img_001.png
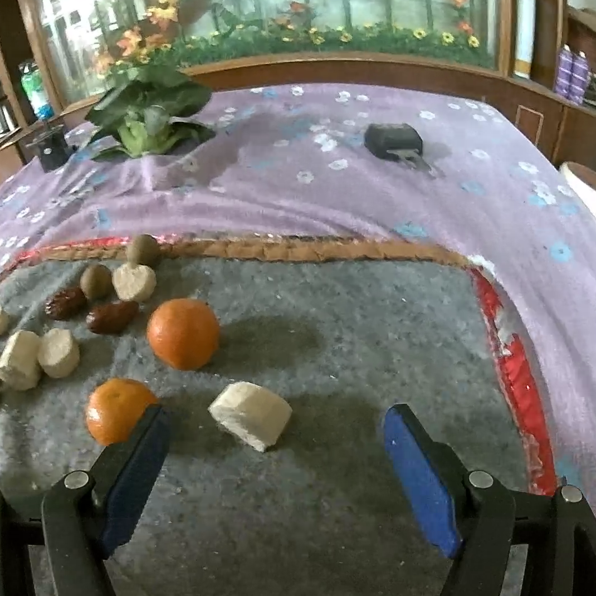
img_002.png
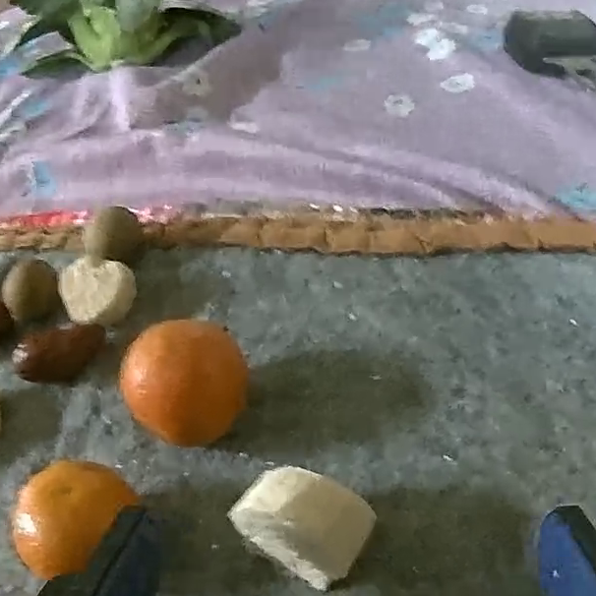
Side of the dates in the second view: left.
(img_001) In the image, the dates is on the left.
